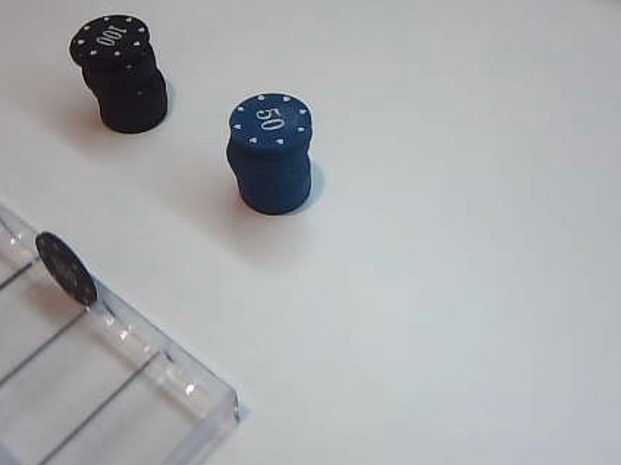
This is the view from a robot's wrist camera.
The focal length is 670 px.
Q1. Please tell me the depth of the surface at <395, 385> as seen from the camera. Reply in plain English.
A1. Relative to the camera, the surface at <395, 385> sits at a depth of 28.7 centimetres.

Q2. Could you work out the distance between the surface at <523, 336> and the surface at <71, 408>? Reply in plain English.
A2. The actual distance between the surface at <523, 336> and the surface at <71, 408> is close to 19.9 centimetres.

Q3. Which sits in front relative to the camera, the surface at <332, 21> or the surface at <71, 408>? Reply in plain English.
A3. For the surface at <332, 21> versus the surface at <71, 408>, closer to the camera is the surface at <71, 408>.

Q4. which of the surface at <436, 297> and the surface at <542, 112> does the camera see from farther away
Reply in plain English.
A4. For the surface at <436, 297> versus the surface at <542, 112>, the deeper object is the surface at <542, 112>.

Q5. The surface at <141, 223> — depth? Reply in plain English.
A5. The camera sees the surface at <141, 223> at a depth of 34.6 centimetres.

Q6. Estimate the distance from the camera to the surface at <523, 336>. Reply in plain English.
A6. The surface at <523, 336> is at a depth of 30.2 centimetres.

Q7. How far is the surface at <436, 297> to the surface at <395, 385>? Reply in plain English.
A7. The actual distance between the surface at <436, 297> and the surface at <395, 385> is close to 5.1 centimetres.

